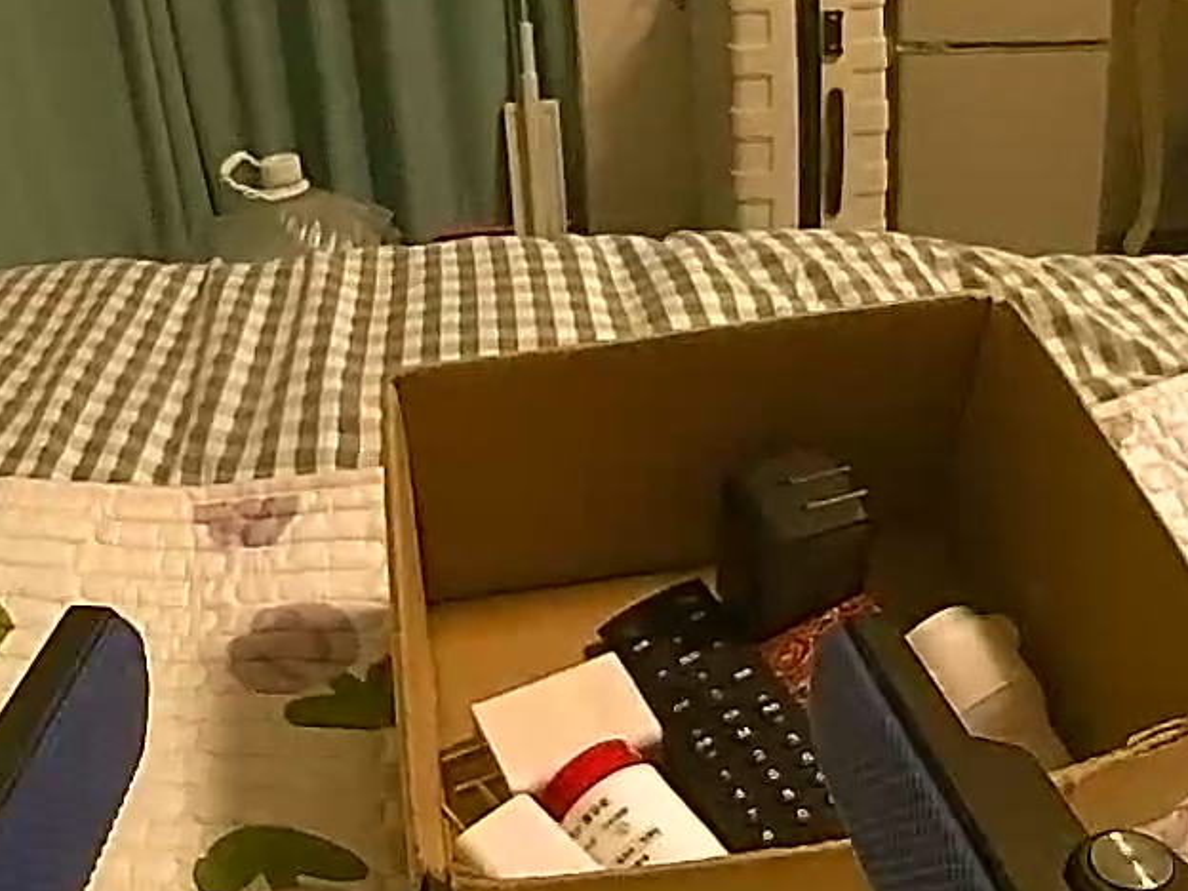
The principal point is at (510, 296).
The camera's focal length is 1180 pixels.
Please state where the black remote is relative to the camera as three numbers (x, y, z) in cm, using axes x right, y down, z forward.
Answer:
(8.0, 11.8, 33.9)
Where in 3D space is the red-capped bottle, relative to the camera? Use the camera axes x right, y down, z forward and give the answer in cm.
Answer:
(4.2, 13.1, 31.3)
